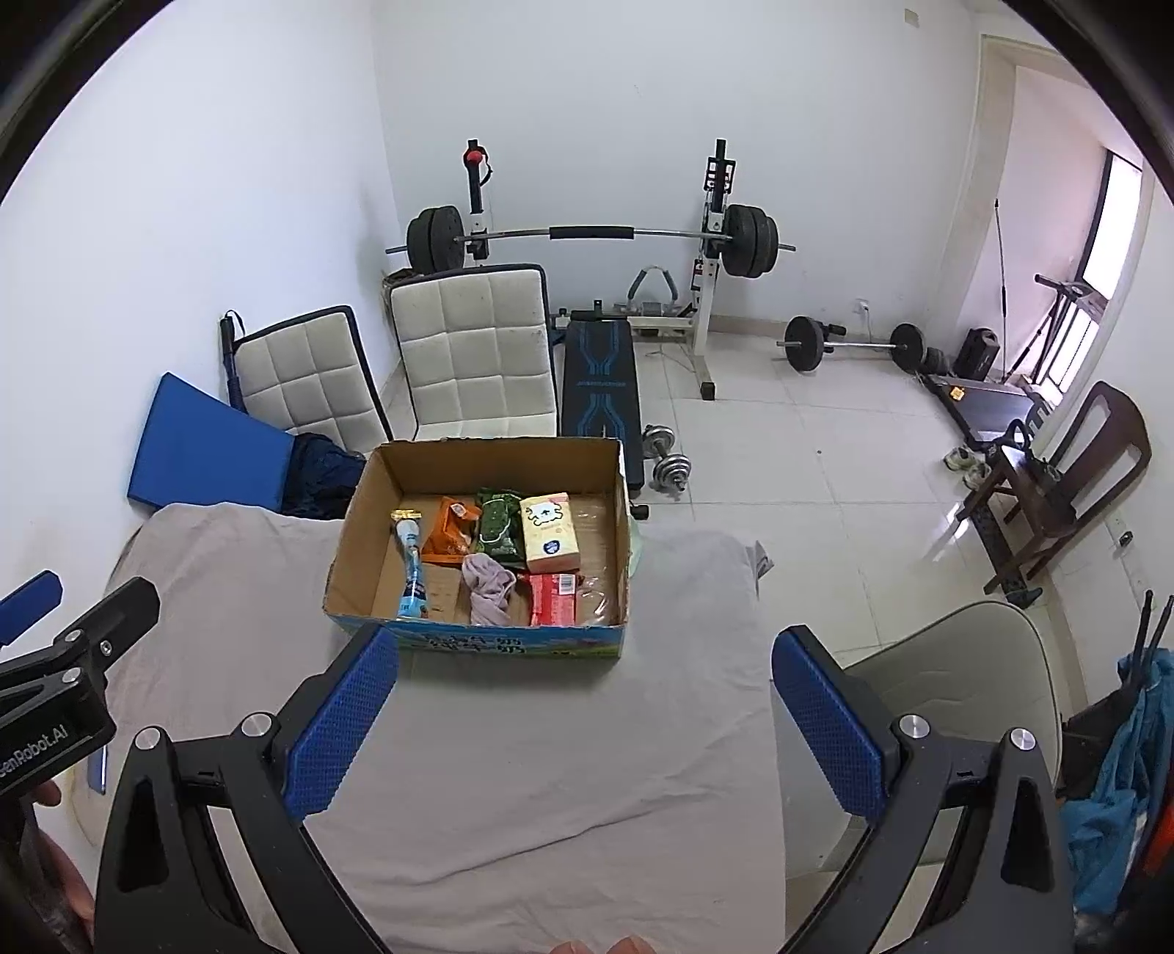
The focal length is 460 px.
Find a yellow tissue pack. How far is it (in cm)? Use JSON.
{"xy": [549, 533], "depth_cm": 54.2}
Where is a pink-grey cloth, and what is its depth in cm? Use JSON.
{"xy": [490, 588], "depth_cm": 49.8}
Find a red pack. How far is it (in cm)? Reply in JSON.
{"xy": [555, 599], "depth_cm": 50.8}
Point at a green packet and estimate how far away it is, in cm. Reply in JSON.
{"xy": [497, 527], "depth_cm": 55.6}
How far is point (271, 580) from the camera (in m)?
0.548
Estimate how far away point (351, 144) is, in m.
1.169
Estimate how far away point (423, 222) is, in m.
1.431
